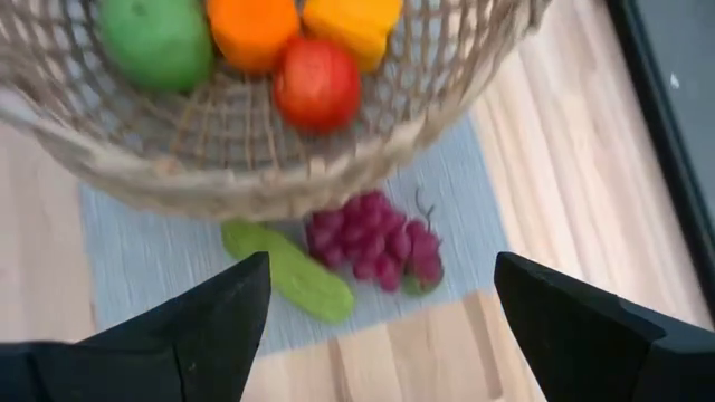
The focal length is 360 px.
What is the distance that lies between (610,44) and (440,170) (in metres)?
0.278

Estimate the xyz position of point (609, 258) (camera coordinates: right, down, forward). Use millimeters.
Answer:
(263, 57, 370)

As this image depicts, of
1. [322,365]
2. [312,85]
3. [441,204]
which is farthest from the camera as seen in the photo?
[441,204]

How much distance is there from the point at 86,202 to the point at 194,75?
137 millimetres

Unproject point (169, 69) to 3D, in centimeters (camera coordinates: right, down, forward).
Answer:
(-13.9, -10.0, 26.9)

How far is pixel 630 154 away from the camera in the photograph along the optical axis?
1.313 ft

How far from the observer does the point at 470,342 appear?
32.9 centimetres

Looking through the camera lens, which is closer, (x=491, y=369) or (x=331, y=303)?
(x=331, y=303)

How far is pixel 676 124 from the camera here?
0.403 metres

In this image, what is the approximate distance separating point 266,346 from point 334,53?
0.792 ft

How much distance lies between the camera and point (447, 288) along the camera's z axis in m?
0.333

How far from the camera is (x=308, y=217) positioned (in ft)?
1.056

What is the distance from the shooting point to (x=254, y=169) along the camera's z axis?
31.0cm

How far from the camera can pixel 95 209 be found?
0.960 ft

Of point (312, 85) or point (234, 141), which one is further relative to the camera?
point (234, 141)

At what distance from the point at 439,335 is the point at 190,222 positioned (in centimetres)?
23.9

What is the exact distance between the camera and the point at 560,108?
1.290 ft

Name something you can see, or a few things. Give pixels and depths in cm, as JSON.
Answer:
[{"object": "green pear", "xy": [154, 42], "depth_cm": 25.5}]
